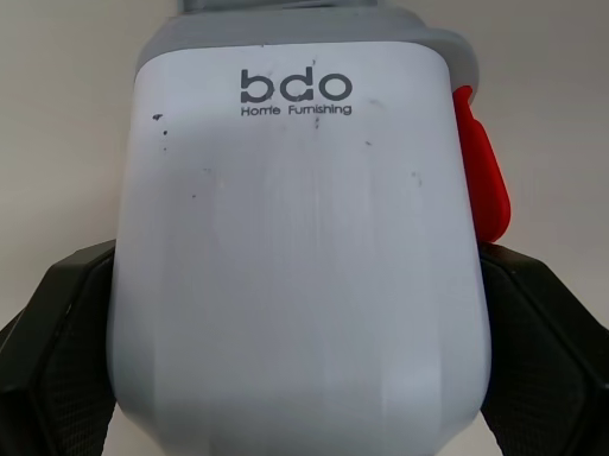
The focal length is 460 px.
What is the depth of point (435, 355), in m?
0.07
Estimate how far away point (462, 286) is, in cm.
7.0
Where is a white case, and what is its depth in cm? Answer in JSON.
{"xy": [298, 339], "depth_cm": 6.7}
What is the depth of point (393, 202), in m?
0.07
